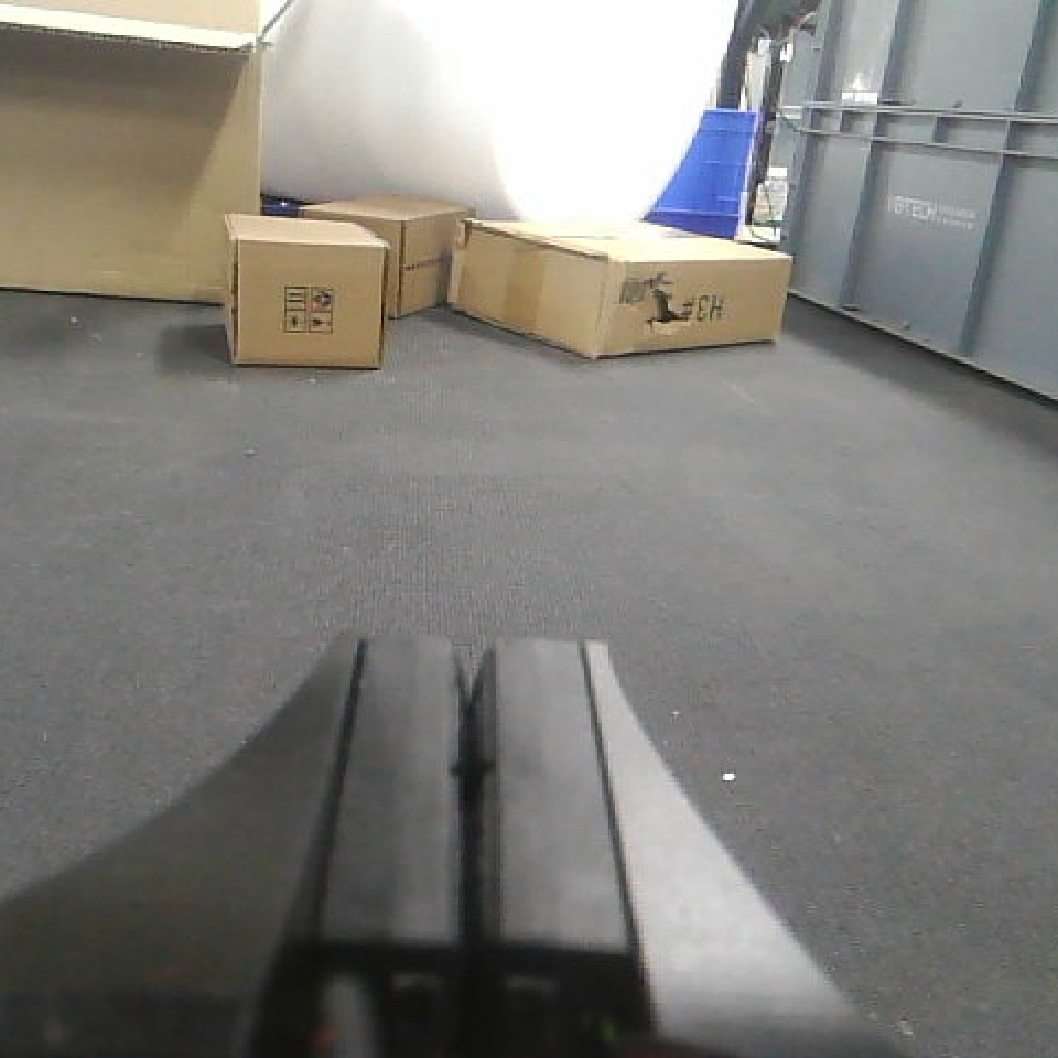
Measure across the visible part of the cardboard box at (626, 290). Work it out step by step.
Physical size ≈ 31.2 cm
Opposite edges: (452, 288), (785, 293)
Size in pixels = sqrt((785 - 452)^2 + (293 - 288)^2) = 333 px
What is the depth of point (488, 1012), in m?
0.072
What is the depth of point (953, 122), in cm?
100.5
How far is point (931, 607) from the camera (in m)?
0.511
